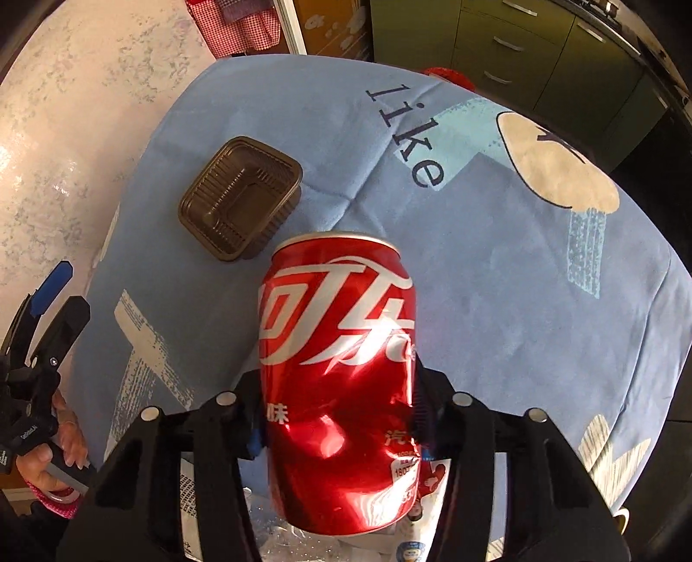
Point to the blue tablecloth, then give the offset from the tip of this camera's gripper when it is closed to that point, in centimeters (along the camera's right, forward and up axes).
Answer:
[498, 281], offset (8.9, 0.8, 3.8)

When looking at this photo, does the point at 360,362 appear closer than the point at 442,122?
Yes

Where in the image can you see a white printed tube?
(411, 549)

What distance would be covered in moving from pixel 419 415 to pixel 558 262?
140 mm

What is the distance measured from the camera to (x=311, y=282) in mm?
80

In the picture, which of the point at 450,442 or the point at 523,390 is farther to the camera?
the point at 523,390

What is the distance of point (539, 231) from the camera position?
0.446 ft

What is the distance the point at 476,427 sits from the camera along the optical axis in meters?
0.06

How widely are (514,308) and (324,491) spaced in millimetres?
136

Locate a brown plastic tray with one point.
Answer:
[240, 199]

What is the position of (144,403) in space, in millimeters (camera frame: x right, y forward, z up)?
(-153, 147, -93)

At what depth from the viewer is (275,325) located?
0.265 ft

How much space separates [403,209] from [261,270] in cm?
9.3

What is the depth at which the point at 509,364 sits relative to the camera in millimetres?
126

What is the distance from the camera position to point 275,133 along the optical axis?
0.17m

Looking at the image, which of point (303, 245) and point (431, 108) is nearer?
point (303, 245)

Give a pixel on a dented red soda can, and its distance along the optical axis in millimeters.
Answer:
(337, 346), 76 millimeters

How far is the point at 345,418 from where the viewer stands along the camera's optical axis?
74 millimetres

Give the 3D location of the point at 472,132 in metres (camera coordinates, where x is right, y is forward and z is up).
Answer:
(0.087, 0.141, 0.101)

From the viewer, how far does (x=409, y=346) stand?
8.4cm

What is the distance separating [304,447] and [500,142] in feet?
0.65
